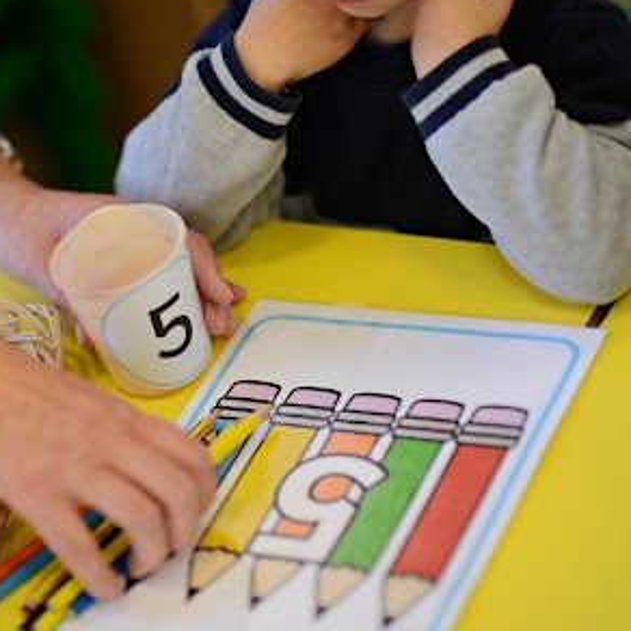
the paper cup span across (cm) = 6
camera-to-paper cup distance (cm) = 118
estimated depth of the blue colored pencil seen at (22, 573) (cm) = 114
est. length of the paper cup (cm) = 10
